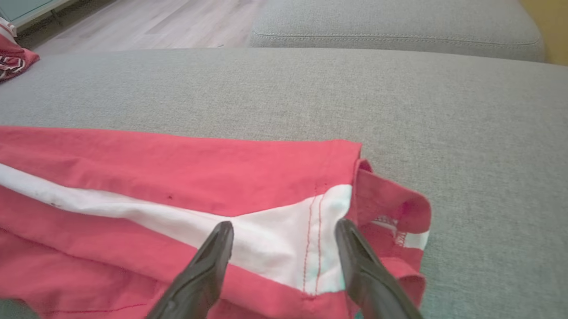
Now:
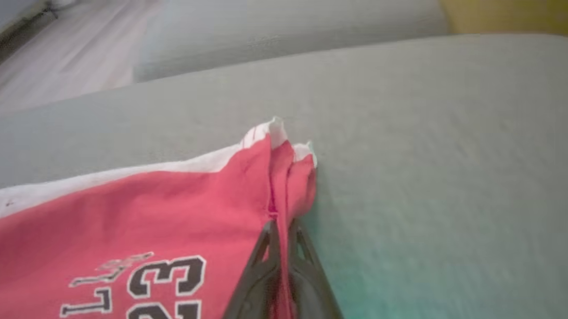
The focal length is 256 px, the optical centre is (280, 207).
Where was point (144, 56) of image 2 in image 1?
[264, 28]
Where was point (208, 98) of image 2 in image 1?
[352, 67]
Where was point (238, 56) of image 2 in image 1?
[350, 44]
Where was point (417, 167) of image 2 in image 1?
[537, 146]
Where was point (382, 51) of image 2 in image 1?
[503, 60]
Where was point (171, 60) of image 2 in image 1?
[288, 36]
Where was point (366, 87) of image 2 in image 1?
[492, 83]
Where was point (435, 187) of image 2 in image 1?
[551, 161]
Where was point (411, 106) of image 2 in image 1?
[531, 105]
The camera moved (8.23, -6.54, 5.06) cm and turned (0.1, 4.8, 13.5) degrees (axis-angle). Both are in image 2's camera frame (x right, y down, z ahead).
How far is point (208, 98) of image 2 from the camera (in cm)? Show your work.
Match in image 1: (352, 67)
Lens distortion: small
Corrected for the turn = (352, 67) rotated by (-0.1, -4.8, -13.5) degrees = (296, 59)
Parallax in x = 296 - 208 = 88 px
Pixels from centre = 296 - 280 = 16 px
Depth = (focal length * move right - pixels from centre * move ahead) / parallax = (256 * 8.23 - 16 * 5.06) / 88 = (2106.88 - 80.96) / 88 = 2025.92 / 88 = 23.0 cm
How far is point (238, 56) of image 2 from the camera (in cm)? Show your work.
Match in image 1: (350, 44)
Lens distortion: small
Corrected for the turn = (350, 44) rotated by (-0.1, -4.8, -13.5) degrees = (289, 38)
Parallax in x = 289 - 238 = 51 px
Pixels from centre = 289 - 280 = 9 px
Depth = (focal length * move right - pixels from centre * move ahead) / parallax = (256 * 8.23 - 9 * 5.06) / 51 = (2106.88 - 45.54) / 51 = 2061.34 / 51 = 40.4 cm
